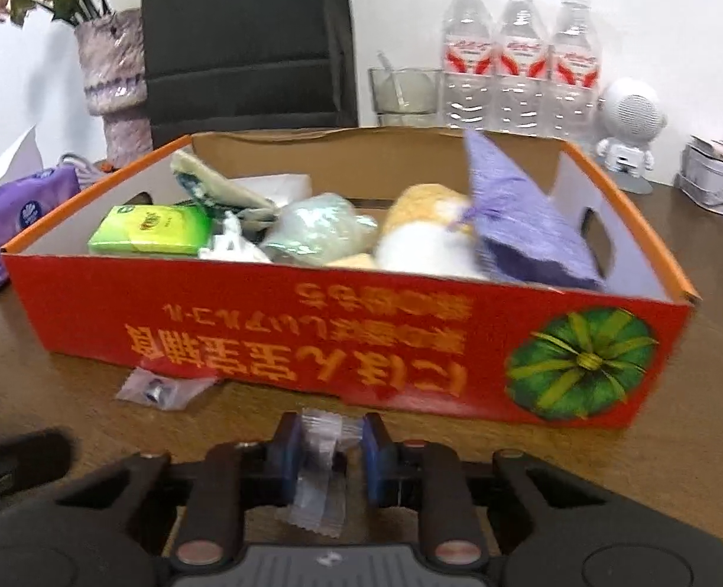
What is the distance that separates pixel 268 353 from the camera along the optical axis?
0.577ft

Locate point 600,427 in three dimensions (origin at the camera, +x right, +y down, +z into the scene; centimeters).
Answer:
(10.7, 5.7, 16.7)

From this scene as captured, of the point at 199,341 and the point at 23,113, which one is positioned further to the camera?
the point at 23,113

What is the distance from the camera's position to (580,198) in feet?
0.897

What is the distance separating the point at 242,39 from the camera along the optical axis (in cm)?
43.2

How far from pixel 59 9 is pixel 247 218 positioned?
56.4 cm

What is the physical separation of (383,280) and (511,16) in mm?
454

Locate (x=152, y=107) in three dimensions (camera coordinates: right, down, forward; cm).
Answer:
(-26.9, -24.9, 49.3)

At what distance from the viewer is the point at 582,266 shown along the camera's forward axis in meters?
0.166

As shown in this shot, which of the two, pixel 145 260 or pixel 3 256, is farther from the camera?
pixel 3 256

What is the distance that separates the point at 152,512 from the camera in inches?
2.68

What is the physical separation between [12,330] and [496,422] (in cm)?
31.7

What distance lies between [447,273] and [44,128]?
0.934 metres

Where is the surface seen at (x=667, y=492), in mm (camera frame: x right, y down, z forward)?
(131, 80, 138)

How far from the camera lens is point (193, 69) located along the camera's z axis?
1.509 ft

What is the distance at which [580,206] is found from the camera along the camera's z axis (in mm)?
271

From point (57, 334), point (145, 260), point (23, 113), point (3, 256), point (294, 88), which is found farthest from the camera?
point (23, 113)

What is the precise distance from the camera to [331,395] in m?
0.192

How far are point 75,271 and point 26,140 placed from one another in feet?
0.909

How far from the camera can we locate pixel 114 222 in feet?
0.704

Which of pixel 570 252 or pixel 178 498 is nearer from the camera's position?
pixel 178 498

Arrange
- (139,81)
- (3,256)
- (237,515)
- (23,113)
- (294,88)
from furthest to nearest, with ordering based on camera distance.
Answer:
(23,113) > (139,81) > (294,88) > (3,256) > (237,515)

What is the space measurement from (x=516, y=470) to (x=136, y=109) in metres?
0.644
